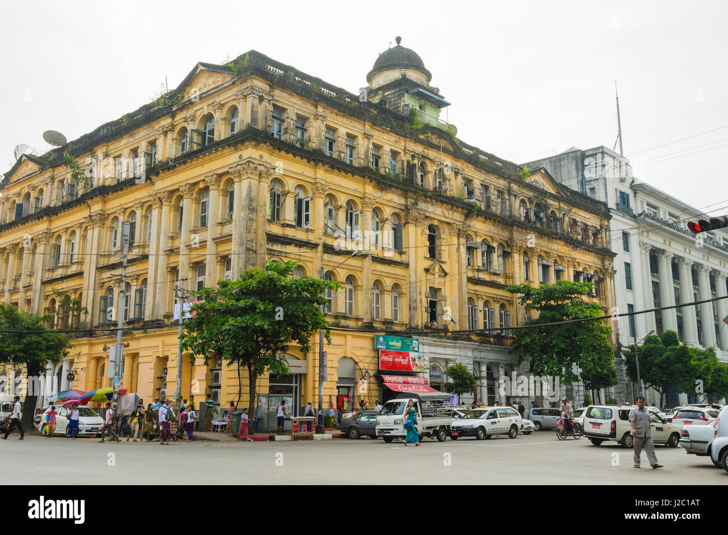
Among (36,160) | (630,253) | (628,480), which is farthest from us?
(630,253)

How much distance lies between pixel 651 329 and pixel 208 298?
49.1m

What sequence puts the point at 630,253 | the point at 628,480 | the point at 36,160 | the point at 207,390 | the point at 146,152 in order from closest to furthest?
the point at 628,480, the point at 207,390, the point at 146,152, the point at 36,160, the point at 630,253

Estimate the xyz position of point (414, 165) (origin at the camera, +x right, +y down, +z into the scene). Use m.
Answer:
(3.24, -6.61, 42.66)

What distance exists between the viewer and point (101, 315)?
40312mm

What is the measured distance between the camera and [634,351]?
180 ft

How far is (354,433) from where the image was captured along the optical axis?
101ft

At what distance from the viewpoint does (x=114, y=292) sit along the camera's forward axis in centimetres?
4047

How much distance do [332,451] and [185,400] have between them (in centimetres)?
1473

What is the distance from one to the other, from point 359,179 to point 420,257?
6572mm

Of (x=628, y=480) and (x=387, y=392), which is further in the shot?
(x=387, y=392)

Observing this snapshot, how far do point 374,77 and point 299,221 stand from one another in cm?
1747

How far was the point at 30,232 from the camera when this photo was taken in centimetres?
4812

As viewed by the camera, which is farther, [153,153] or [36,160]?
[36,160]

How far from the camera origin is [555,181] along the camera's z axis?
2144 inches

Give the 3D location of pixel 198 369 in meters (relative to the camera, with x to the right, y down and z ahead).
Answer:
(-8.37, 5.14, 33.34)

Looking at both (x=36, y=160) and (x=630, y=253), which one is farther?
(x=630, y=253)

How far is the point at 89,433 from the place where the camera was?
1219 inches

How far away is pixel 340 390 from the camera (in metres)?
35.7

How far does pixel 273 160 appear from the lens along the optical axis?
34219 mm

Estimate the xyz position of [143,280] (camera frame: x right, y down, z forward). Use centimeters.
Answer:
(-1298, 74, 3872)

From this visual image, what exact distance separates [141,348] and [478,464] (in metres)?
24.9

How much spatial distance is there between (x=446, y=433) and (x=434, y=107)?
84.0ft
